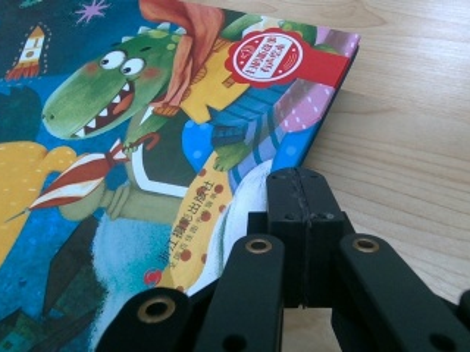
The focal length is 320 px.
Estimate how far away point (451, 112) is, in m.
0.148
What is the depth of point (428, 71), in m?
0.162
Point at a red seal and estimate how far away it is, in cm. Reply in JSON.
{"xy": [272, 57], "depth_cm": 13.6}
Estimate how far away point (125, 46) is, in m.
0.157
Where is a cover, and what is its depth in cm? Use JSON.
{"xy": [138, 104], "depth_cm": 12.9}
